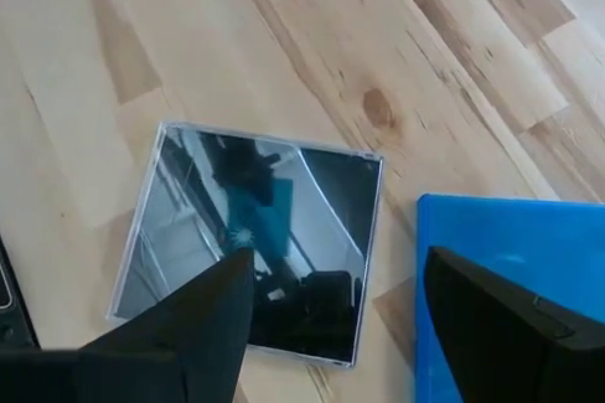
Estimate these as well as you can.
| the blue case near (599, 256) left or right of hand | Right |
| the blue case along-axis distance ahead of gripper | 10.4 cm |
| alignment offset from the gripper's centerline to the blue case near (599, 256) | 15.9 cm right, 5.6 cm down |
